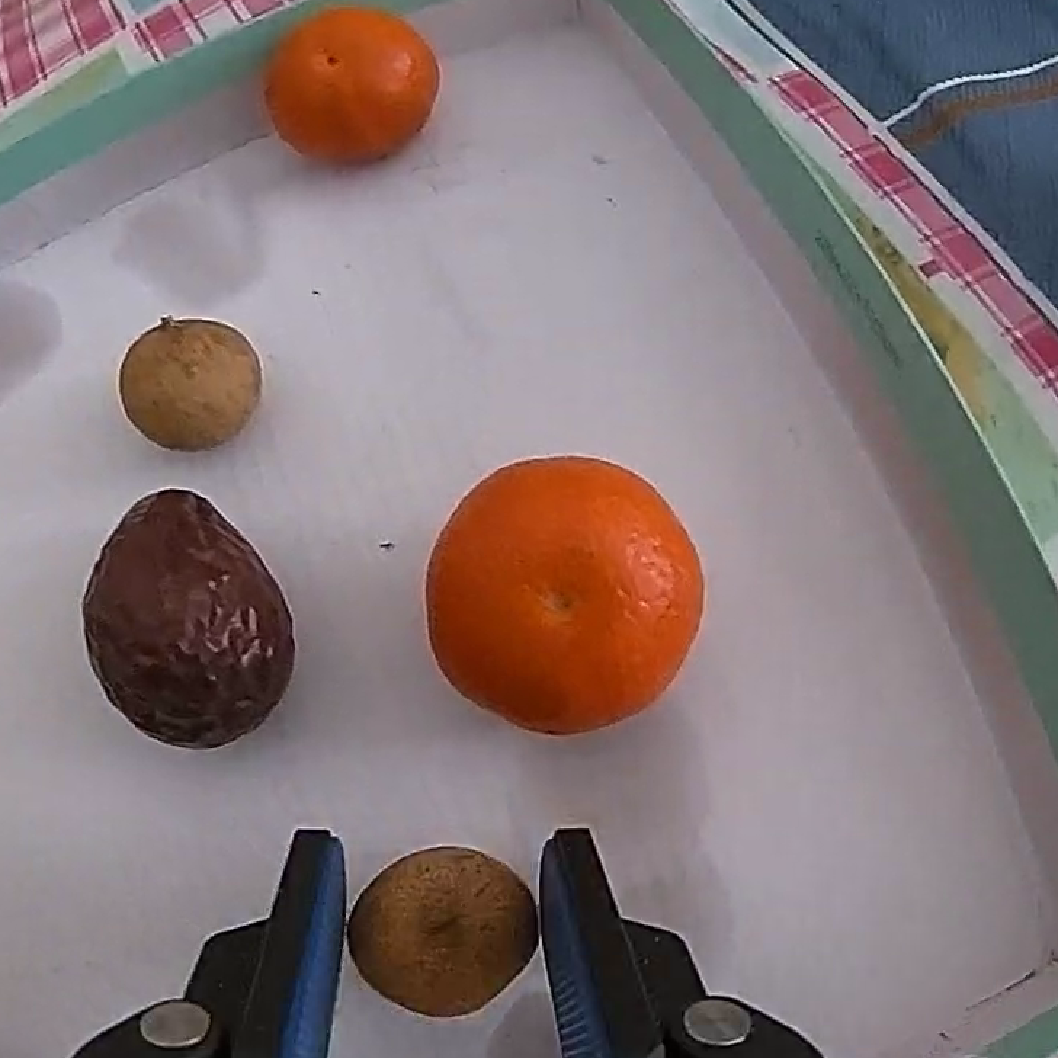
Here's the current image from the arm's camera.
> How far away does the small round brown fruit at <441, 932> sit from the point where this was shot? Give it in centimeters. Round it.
11
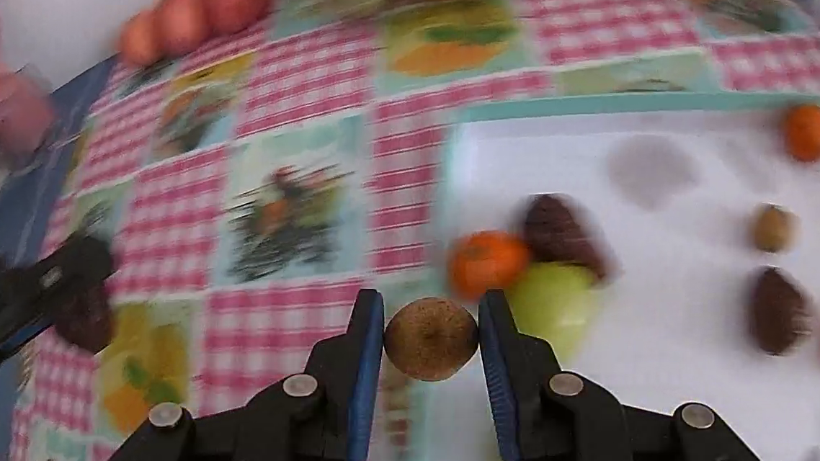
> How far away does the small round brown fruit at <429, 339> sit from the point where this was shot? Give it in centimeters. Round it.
11
